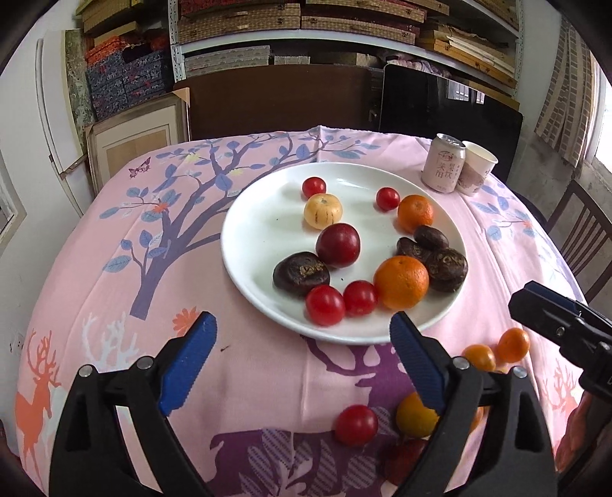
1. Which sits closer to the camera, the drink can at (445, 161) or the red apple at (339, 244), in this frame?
The red apple.
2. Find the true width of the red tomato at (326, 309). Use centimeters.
It's about 2.8 centimetres across.
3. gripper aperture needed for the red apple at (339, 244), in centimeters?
I'd estimate 3.9 centimetres.
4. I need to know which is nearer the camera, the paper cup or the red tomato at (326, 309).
It's the red tomato.
